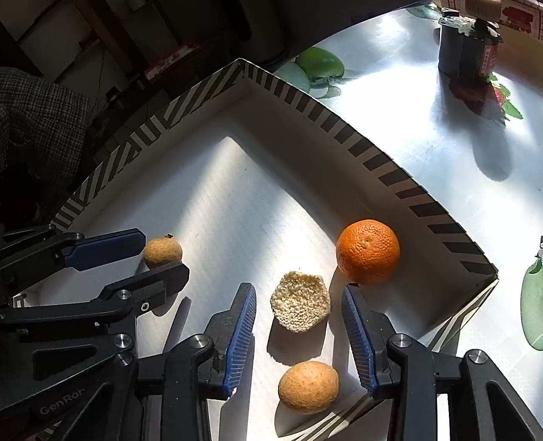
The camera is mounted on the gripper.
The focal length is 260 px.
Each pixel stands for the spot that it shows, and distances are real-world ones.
d(the point at (401, 87), the point at (419, 337)) ... 19 cm
camera-nearest of the point at (438, 317) and the point at (401, 87) ... The point at (438, 317)
depth of the point at (139, 43) ... 123 cm
estimated depth of the point at (201, 96) ... 19 cm
proximity winner the point at (161, 235) vs the point at (379, 164) ... The point at (379, 164)
the point at (419, 337) distance to camera ... 11 cm
estimated 3D distance, the point at (201, 96) to the point at (379, 164) ... 15 cm
